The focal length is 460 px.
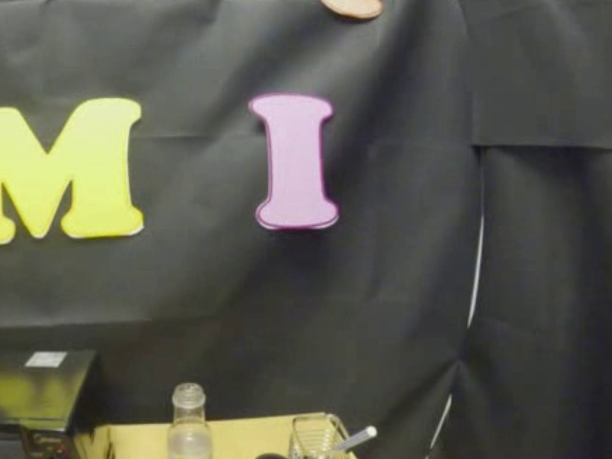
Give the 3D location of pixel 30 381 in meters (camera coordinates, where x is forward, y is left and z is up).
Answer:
(0.447, 0.337, -0.200)

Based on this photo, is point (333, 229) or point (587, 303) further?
point (333, 229)

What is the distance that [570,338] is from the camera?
2.308 ft

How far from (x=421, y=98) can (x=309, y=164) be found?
0.322m

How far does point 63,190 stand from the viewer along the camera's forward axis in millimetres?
729

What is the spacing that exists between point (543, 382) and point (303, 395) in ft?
1.634

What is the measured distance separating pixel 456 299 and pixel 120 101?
816mm

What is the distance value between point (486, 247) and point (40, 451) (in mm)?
915

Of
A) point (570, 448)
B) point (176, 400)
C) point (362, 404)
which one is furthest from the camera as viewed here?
point (362, 404)

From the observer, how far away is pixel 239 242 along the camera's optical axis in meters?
0.816

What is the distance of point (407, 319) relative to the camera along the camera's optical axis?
3.022 feet

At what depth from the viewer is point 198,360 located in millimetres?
796

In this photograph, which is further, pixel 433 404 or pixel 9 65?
pixel 433 404

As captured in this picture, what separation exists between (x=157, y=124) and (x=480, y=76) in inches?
27.68

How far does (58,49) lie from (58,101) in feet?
0.427

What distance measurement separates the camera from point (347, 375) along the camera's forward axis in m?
0.892

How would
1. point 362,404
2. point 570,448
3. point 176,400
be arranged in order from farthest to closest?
point 362,404 > point 570,448 > point 176,400

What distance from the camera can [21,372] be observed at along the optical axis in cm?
46.9

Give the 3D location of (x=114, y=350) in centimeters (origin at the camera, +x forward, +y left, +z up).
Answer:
(74.5, 35.1, -24.5)

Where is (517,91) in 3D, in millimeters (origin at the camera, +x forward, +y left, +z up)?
(828, -449, 349)

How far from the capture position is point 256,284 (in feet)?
2.717

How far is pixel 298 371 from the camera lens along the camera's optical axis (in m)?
0.859

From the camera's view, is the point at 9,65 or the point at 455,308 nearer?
the point at 9,65
